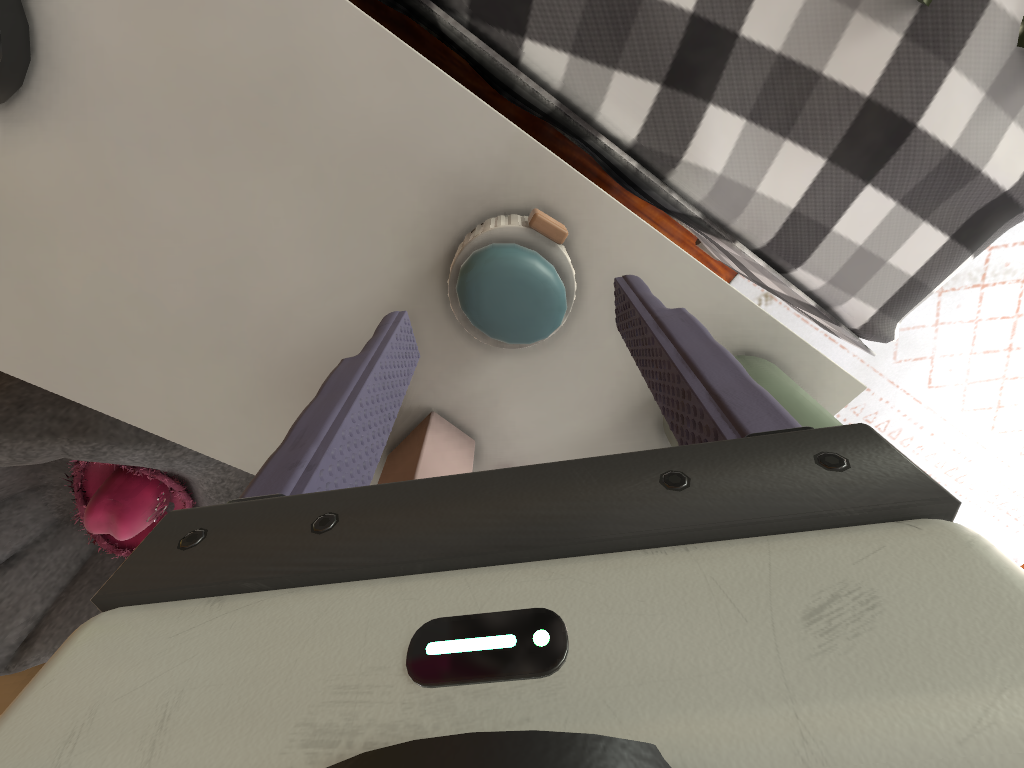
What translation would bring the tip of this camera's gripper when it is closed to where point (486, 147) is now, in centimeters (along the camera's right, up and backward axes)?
(-1.4, 9.2, -2.5)

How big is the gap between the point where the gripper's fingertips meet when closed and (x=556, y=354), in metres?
0.09

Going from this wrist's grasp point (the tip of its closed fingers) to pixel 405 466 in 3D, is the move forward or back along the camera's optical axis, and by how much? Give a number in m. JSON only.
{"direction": "forward", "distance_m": 0.070}

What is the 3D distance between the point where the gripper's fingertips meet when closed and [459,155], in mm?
97

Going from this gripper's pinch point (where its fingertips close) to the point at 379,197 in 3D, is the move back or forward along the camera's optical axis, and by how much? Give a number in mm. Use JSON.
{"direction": "forward", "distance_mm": 37}

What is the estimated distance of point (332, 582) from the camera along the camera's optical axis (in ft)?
0.22

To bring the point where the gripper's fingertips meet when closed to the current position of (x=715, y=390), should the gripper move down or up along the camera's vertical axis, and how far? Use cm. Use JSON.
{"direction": "down", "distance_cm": 3.2}

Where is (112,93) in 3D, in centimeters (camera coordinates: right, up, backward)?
(-19.5, 14.2, -21.8)

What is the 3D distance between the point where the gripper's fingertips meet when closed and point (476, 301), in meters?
0.03

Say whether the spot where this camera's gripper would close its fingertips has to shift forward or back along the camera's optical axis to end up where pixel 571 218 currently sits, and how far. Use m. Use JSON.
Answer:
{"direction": "forward", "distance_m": 0.043}

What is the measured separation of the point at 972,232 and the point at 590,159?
29.42 inches

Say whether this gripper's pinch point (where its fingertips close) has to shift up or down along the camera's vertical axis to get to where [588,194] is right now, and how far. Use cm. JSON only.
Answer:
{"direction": "up", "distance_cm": 7.3}

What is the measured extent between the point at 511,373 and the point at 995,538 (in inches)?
94.15

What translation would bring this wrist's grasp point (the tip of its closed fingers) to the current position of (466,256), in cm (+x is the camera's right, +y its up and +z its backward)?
(-2.4, 3.5, -2.3)

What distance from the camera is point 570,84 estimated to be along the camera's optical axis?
42.2 cm

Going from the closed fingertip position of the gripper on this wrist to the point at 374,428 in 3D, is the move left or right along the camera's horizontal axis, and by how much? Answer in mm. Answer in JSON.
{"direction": "left", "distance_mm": 46}

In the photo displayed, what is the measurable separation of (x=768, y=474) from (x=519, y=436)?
0.26 metres

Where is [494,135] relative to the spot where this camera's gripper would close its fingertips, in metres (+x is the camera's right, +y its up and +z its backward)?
(-0.009, 0.097, -0.023)

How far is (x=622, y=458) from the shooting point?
0.08 meters

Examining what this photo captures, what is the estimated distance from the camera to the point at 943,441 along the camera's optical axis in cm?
147.1
